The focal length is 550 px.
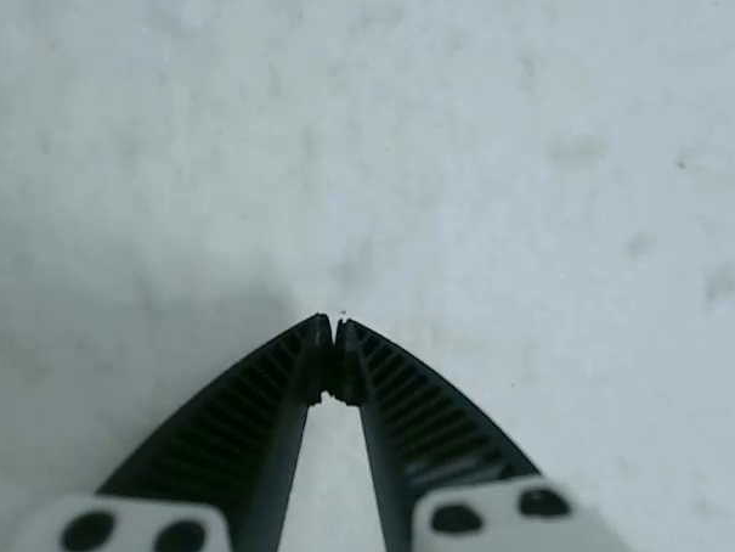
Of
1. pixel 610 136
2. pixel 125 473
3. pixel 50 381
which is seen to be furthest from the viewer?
pixel 610 136

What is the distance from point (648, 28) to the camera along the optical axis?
0.172m

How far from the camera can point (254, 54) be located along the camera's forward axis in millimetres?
138

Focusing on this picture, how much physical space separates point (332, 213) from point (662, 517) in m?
0.136

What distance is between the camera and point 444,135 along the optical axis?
151mm

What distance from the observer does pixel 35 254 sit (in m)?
0.122

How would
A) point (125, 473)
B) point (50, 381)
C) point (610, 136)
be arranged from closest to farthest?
point (125, 473), point (50, 381), point (610, 136)

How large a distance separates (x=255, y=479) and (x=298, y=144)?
0.278 ft

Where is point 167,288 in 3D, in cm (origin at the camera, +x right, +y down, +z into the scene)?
(-4.7, 0.3, 13.0)

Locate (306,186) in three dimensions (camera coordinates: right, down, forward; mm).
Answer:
(-16, -23, 140)

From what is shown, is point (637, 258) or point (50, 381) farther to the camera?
point (637, 258)

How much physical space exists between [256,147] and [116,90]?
0.034m

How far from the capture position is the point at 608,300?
0.164 meters

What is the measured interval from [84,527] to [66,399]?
0.056 m

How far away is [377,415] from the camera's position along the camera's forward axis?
0.100 metres

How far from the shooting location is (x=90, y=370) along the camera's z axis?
124 mm

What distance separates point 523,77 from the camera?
0.159 metres

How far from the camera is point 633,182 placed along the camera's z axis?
169 mm

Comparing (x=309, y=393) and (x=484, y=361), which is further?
(x=484, y=361)

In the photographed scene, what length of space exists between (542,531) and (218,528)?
4.4cm

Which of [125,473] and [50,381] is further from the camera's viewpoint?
[50,381]

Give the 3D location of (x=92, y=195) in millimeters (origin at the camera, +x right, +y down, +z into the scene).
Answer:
(-63, -18, 126)
